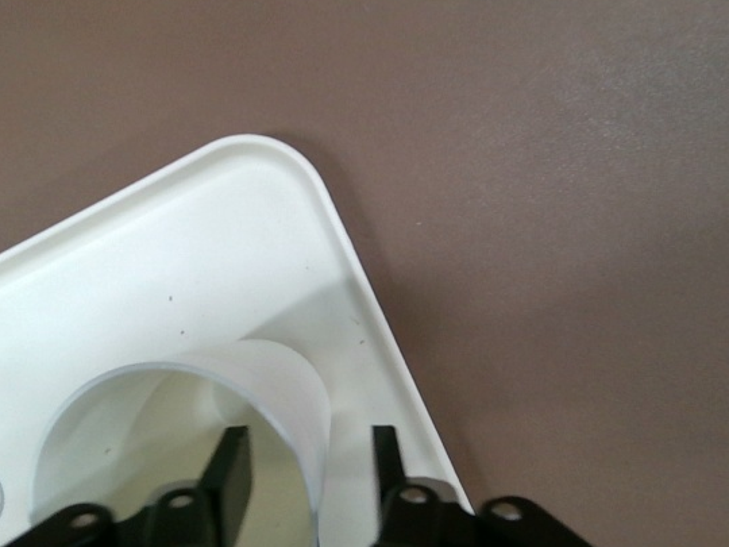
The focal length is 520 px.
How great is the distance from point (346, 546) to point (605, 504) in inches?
4.03

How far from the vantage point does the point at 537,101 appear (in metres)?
0.20

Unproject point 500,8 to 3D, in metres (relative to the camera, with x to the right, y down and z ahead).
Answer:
(0.050, -0.098, 0.193)

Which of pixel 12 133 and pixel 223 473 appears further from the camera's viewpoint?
pixel 12 133

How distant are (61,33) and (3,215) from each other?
0.268ft

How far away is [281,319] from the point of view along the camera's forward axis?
0.677 feet

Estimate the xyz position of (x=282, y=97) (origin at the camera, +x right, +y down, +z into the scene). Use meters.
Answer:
(-0.032, -0.069, 0.203)

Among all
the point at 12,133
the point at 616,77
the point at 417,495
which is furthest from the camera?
the point at 12,133

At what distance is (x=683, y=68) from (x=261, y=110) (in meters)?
0.16

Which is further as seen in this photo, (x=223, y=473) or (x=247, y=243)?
(x=247, y=243)

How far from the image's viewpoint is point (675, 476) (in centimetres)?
20.1

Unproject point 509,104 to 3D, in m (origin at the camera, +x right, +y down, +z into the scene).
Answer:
(0.054, -0.063, 0.196)

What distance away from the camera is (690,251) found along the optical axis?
0.636ft

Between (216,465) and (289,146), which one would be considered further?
(289,146)

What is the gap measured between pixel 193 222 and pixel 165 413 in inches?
2.92

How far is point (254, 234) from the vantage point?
0.20 meters

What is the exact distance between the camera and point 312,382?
0.19m

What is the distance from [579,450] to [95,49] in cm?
25.2

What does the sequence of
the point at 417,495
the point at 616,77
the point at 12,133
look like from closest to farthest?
1. the point at 417,495
2. the point at 616,77
3. the point at 12,133

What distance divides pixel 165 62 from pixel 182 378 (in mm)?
126

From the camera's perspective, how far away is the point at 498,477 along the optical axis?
0.680 feet

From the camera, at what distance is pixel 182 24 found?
20.5 cm

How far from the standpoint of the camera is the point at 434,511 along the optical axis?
113mm
